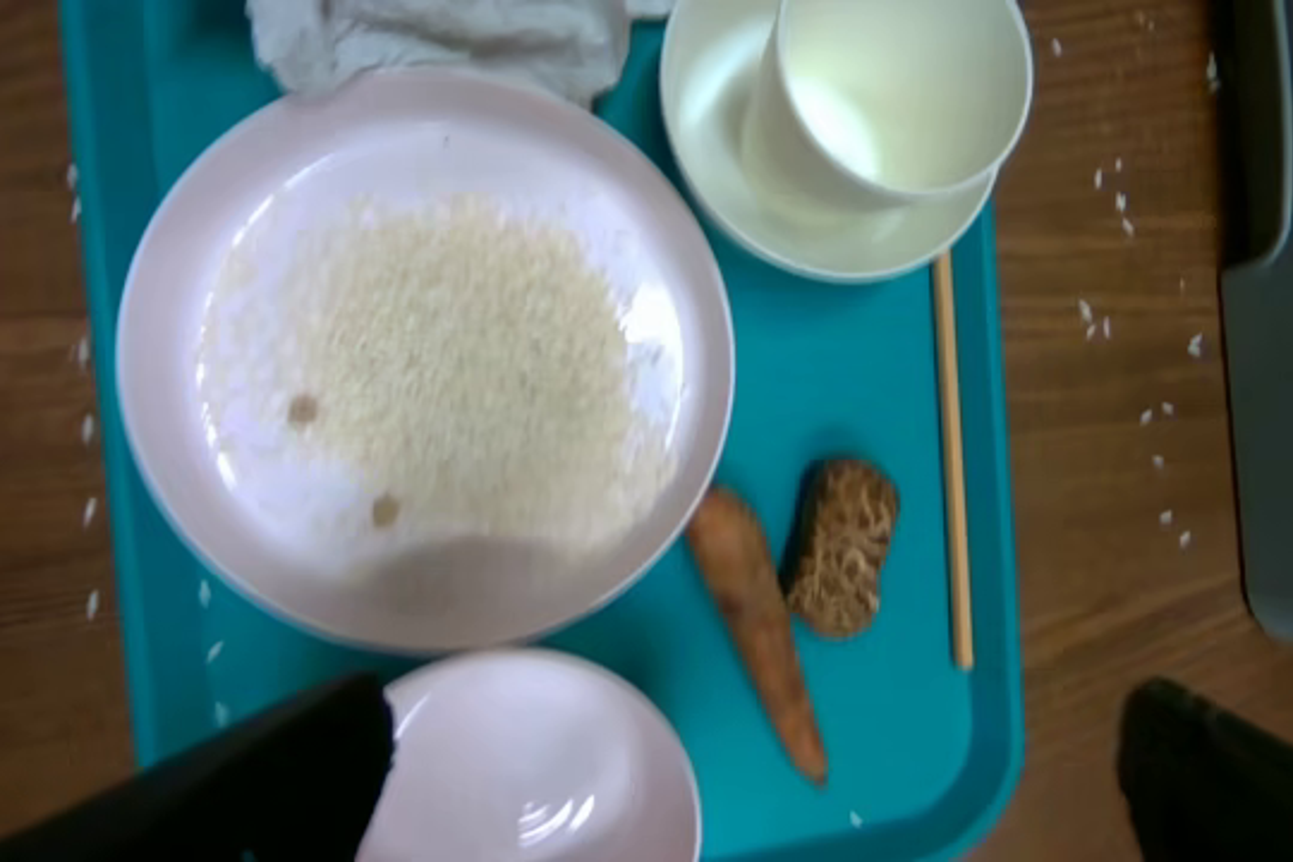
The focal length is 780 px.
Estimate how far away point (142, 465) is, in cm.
22.9
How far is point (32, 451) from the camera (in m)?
0.241
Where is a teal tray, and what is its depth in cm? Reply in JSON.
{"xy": [164, 75], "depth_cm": 24.6}
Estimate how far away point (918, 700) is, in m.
0.314
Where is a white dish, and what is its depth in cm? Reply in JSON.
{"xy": [542, 774], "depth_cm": 27.3}
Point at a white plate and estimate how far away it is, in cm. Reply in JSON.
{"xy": [417, 135], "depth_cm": 25.2}
